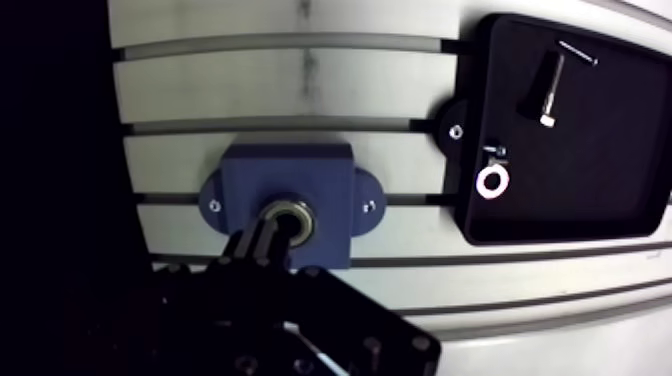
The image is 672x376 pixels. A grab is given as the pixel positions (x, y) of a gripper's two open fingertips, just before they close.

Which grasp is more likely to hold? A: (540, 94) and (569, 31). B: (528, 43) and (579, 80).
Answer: B

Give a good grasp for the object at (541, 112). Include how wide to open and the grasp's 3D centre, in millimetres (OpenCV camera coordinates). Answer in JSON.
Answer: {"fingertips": [[530, 77], [562, 96]], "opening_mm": 28, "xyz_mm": [134, -70, 205]}

